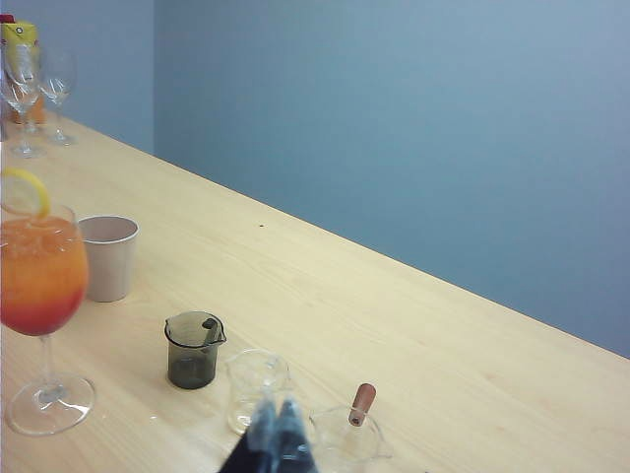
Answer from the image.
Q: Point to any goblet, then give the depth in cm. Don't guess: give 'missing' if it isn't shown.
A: column 39, row 277, 34cm
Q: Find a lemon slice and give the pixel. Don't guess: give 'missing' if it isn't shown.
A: column 22, row 192
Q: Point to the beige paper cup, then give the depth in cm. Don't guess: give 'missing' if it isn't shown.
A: column 109, row 256, 54cm
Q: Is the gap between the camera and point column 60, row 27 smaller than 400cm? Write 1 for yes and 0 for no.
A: 1
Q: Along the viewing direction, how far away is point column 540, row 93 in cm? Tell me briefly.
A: Roughly 142cm.
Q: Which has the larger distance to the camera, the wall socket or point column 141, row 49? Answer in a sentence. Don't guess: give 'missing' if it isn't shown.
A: missing
